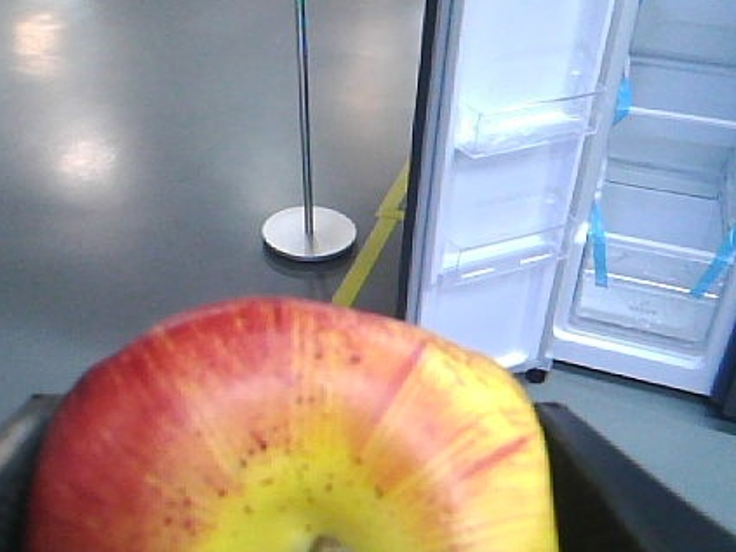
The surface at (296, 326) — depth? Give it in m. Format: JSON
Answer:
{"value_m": 0.10}
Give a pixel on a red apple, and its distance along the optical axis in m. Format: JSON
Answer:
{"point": [296, 509], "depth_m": 0.10}
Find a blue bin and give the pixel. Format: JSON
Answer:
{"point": null}
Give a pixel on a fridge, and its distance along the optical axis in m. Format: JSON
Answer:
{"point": [705, 152], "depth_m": 2.14}
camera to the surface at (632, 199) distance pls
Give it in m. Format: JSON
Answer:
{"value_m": 2.16}
